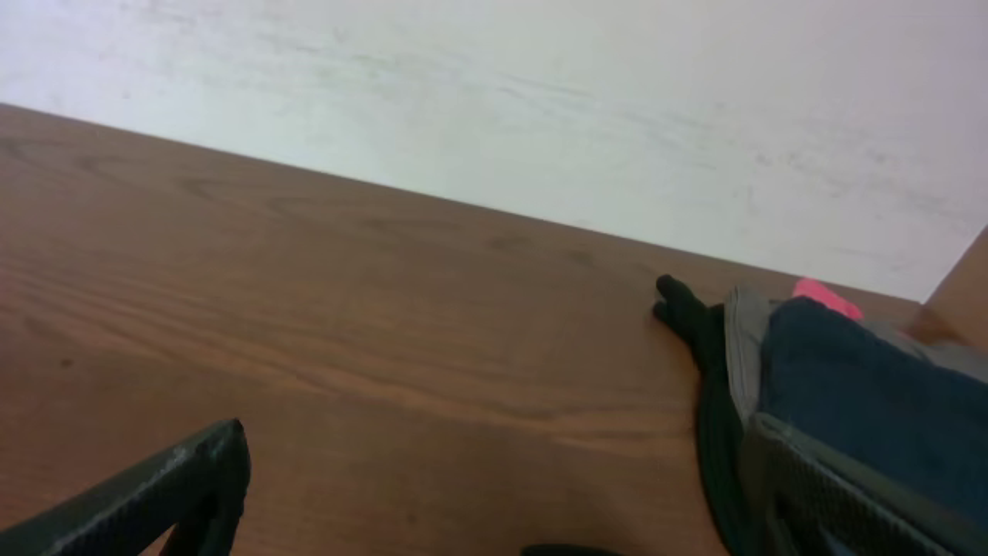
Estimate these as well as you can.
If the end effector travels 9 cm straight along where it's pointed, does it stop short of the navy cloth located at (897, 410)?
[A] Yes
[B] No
A
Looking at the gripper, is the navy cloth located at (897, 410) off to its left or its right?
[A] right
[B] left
A
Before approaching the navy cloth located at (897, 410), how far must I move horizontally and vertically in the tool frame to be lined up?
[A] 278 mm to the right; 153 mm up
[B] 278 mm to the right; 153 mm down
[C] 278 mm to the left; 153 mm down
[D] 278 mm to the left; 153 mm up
B
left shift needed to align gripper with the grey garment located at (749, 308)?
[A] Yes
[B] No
B
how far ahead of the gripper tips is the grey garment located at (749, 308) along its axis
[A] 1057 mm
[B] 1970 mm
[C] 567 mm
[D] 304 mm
D
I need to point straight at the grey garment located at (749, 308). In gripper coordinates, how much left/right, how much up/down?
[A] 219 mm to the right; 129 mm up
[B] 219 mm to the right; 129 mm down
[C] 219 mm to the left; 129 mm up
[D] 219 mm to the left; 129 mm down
B
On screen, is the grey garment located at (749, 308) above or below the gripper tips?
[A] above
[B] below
A
